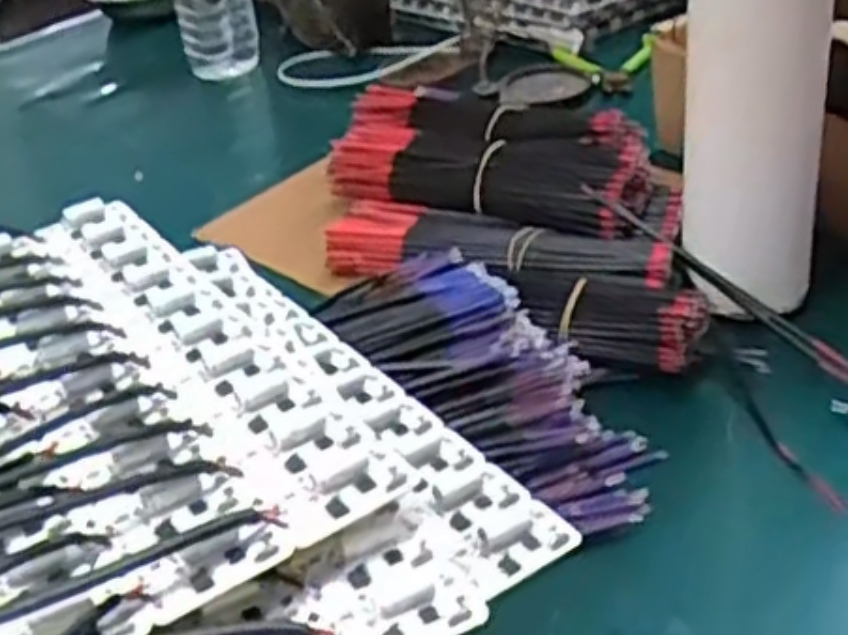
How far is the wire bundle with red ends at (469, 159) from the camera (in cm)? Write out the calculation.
Edge pixels: (334, 141), (650, 178)
Real size ≈ 19.6 cm
Size in the image = √((650 - 334)² + (178 - 141)²) = 318 px
Focal length ≈ 1120 px
Depth = focal length · real size / size in the image = 1120 · 19.6 / 318 = 69.0 cm
